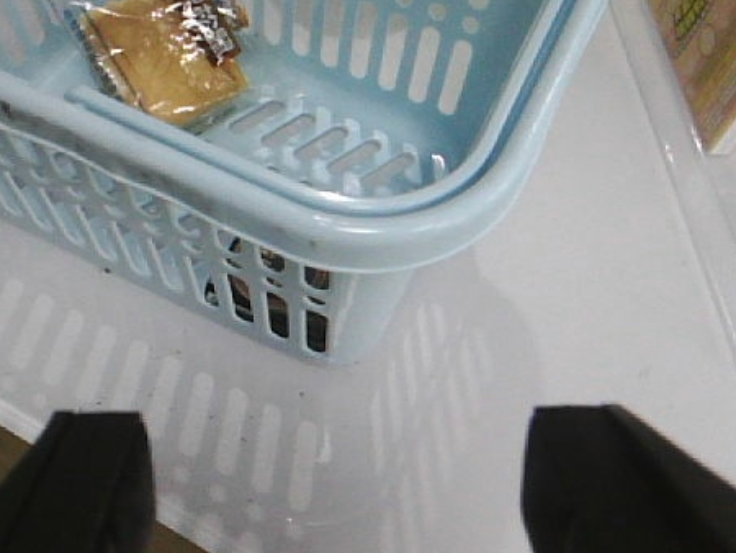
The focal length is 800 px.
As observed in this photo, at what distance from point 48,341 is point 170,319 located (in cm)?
6.2

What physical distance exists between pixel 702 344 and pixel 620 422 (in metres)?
0.369

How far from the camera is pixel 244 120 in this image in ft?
1.583

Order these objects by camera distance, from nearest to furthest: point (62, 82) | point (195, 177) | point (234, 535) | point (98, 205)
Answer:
point (195, 177), point (98, 205), point (234, 535), point (62, 82)

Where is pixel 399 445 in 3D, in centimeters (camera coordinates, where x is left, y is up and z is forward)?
(-1.5, -8.3, 39.9)

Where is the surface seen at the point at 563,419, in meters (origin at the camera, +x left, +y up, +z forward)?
(-0.026, -0.019, 0.110)

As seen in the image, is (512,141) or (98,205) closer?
(512,141)

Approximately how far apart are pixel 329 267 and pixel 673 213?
30.7cm

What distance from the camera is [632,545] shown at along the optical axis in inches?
3.48

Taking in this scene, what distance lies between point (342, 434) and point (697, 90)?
1.011 feet

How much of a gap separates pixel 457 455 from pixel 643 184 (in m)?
0.211

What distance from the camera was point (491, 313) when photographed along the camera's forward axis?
44.0 cm

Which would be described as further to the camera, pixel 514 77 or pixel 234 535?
pixel 234 535

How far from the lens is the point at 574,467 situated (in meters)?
0.100

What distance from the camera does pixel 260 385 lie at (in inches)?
15.99

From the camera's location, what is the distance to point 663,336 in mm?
445

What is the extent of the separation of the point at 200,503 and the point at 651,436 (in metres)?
0.309

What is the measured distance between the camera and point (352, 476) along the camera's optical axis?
38.9cm

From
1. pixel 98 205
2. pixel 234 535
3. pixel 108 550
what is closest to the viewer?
pixel 108 550

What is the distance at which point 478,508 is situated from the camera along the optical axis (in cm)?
38.9

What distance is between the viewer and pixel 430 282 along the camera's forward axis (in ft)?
1.463

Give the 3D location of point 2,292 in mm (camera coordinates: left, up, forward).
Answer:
(193, -8, 417)

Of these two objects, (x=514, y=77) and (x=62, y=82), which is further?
(x=62, y=82)
